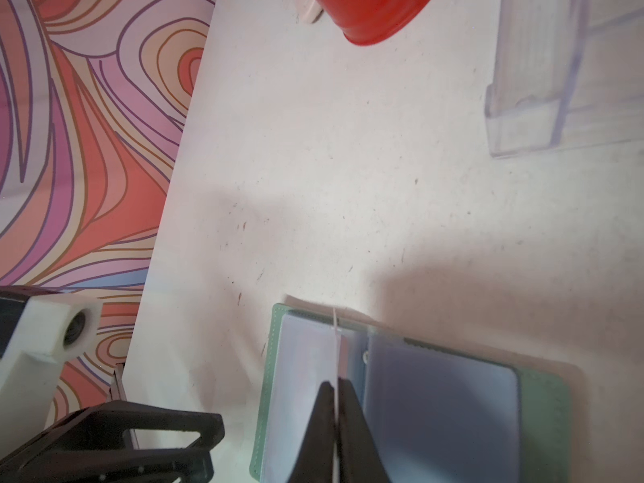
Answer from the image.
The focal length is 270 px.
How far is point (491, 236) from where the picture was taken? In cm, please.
Roughly 10.9 centimeters.
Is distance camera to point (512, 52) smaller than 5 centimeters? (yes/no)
No.
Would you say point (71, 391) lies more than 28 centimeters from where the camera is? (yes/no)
Yes.
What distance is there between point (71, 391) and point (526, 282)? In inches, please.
Roughly 26.8 inches.
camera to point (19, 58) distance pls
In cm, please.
Roughly 39.0 centimeters.
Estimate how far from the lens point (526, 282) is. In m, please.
Roughly 0.098 meters.
